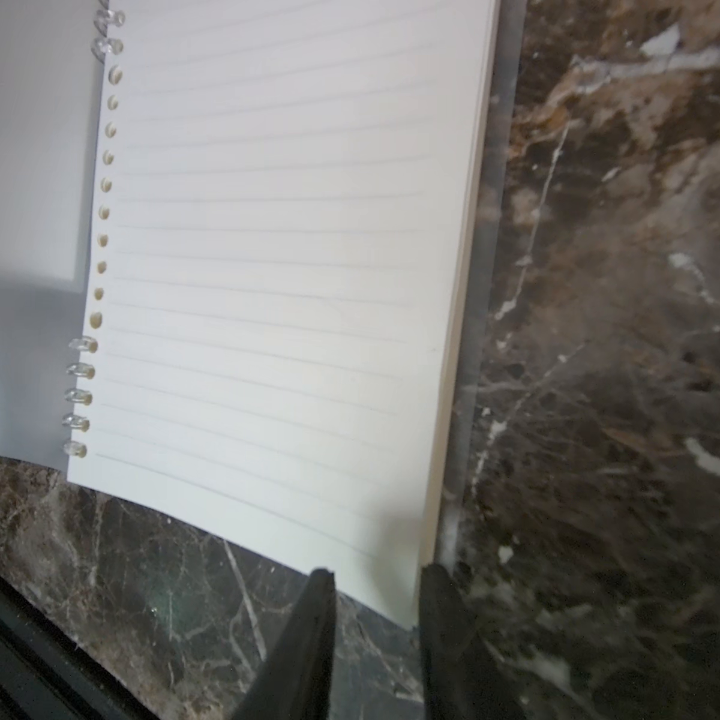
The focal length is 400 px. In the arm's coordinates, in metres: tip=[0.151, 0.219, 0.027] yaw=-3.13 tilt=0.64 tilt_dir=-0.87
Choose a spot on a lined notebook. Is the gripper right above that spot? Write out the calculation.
Lined notebook: pixel (293, 118)
Spot straight below the gripper: (405, 558)
Error right in the picture: about -0.036 m
Error up in the picture: about 0.119 m
Picture right, in the arm's axes = (cos(yaw), sin(yaw)) = (cos(-3.13), sin(-3.13)) = (-1.000, -0.012)
Picture up, in the arm's axes = (-sin(yaw), cos(yaw)) = (0.012, -1.000)
Move = error right * picture right + error up * picture up = -0.036 * (-1.000, -0.012) + 0.119 * (0.012, -1.000) = (0.037, -0.119) m
New position = tip + move = (0.151, 0.219) + (0.037, -0.119) = (0.188, 0.100) m
Distance to move = sqrt(0.037^2 + (-0.119)^2) = 0.125 m
Lined up (within 0.02 m)? 0.125 >= 0.02, so no
